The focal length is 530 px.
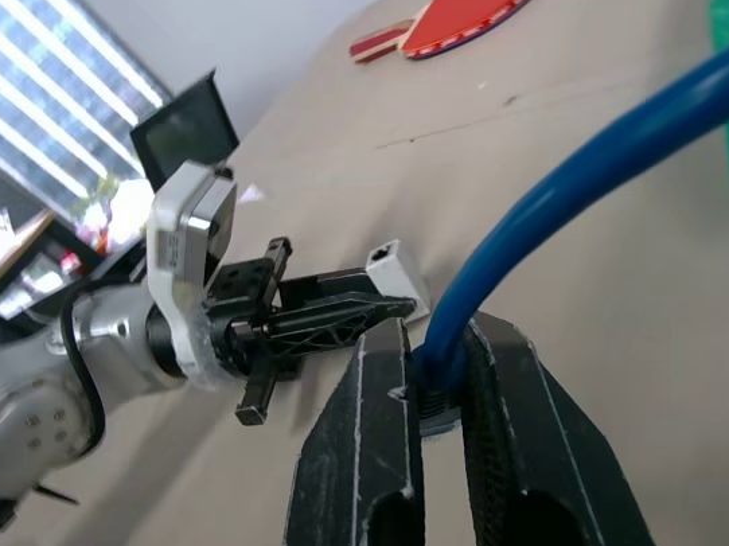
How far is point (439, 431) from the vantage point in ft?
0.31

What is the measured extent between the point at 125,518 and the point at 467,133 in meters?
0.30

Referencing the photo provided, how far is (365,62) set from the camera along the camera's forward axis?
0.59 meters

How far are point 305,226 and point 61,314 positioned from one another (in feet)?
0.57

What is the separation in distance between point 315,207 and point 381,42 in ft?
0.83

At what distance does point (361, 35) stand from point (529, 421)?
27.61 inches

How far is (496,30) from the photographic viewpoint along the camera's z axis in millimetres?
420

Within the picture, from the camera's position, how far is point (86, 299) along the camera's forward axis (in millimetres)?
288

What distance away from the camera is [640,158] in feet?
0.18

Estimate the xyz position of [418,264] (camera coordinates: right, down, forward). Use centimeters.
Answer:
(2.9, -0.5, 28.1)

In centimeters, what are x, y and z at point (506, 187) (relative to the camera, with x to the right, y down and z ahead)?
(7.4, -4.4, 27.4)

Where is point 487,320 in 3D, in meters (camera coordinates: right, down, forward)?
(0.020, 0.008, 0.086)

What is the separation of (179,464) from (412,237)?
0.18 metres

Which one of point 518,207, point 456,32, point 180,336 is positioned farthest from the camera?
point 456,32

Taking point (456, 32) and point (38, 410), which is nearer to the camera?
point (38, 410)

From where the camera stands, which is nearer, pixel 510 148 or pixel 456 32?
pixel 510 148

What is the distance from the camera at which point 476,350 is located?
0.258 ft

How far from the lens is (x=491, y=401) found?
0.07 metres

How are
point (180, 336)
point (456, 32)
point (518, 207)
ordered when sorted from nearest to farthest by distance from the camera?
point (518, 207) → point (180, 336) → point (456, 32)

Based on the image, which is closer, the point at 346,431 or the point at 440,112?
the point at 346,431

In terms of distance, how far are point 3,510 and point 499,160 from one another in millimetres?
312

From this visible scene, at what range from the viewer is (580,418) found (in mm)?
66

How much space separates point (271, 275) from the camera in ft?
0.89
